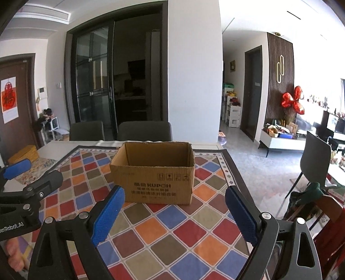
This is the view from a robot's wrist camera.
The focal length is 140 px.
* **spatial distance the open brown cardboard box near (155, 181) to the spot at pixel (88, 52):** 205cm
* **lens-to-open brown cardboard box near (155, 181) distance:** 36cm
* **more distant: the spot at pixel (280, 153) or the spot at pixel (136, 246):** The spot at pixel (280, 153)
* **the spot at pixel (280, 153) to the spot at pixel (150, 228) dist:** 284cm
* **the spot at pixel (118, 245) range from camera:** 26cm
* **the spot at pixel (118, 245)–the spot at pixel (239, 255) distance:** 30cm
